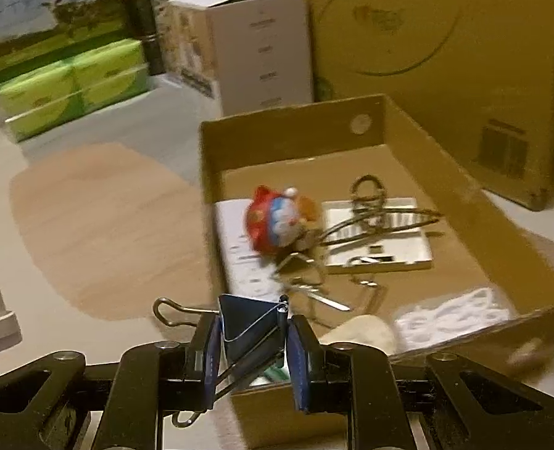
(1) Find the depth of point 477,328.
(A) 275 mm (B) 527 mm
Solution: A
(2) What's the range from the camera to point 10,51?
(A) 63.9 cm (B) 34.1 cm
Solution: A
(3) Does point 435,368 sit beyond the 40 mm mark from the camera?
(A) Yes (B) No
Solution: A
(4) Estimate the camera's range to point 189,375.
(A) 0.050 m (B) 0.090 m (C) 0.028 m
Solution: B
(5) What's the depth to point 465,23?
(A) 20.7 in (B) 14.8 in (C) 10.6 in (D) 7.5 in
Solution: B
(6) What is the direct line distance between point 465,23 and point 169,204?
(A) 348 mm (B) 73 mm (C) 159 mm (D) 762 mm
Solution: A
